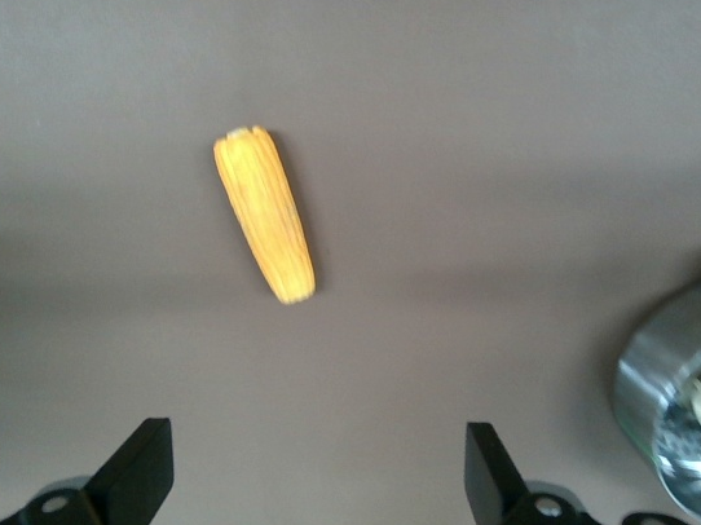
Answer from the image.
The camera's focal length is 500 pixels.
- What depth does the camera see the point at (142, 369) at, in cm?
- I'd say 51.6 cm.
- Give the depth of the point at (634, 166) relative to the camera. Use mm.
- It's about 440 mm away.
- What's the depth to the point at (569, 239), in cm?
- Around 46.3 cm.
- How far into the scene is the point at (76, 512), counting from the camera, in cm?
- Around 10.6 cm.
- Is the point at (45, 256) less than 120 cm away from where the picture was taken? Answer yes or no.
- Yes.
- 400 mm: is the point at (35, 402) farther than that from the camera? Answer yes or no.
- Yes.
